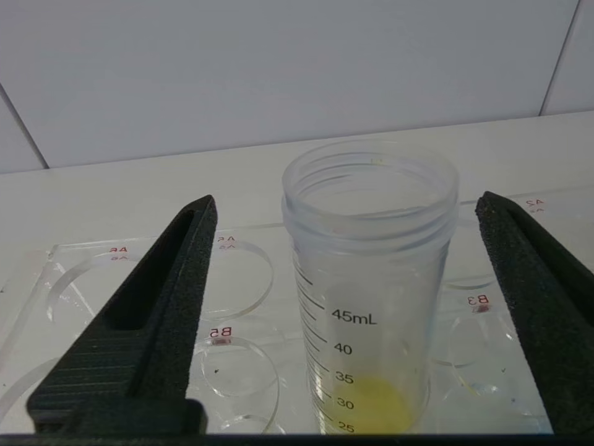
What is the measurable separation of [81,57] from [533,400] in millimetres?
312

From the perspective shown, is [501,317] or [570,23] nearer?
[501,317]

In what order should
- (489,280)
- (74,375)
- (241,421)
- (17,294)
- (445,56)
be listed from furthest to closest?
(445,56), (17,294), (489,280), (241,421), (74,375)

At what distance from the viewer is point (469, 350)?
0.17 meters

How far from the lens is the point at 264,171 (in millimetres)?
275

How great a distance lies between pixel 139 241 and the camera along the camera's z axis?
0.24 m

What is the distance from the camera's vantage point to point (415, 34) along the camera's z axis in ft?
0.88

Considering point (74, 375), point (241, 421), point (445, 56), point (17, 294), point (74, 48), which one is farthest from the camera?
point (445, 56)

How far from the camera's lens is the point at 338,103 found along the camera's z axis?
299 millimetres

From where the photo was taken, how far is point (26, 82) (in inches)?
10.66

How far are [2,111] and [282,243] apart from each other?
0.22m

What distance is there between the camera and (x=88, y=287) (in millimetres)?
216

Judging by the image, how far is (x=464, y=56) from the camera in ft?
0.92

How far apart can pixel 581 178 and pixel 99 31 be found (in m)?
0.32

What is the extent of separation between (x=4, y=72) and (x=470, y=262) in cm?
31.1

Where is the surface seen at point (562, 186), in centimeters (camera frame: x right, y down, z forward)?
(16.5, -2.3, 23.9)

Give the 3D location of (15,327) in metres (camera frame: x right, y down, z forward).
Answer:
(-0.139, 0.051, 0.202)

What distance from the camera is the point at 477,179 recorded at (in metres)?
0.25

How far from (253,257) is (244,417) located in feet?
0.28

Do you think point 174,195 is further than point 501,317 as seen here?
Yes

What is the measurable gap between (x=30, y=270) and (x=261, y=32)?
0.20 metres

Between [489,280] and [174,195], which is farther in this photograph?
[174,195]

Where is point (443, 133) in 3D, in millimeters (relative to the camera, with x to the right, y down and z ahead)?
(110, -67, 293)
